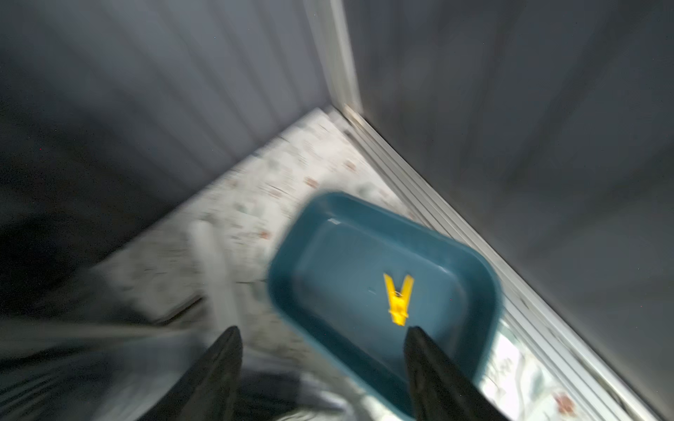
Prompt: Measure how far the teal tray at (347, 262) is from the gripper's fingertips. Report lengths in millimeters.
Response: 245 millimetres

Prompt: Is the yellow clothespin at (398, 299) sitting left or right of the fingertips?
Response: right

Prompt: find the forward offset of the yellow clothespin at (398, 299) from the fingertips along the gripper's axis
Report lengths in millimeters.
Response: 156 millimetres

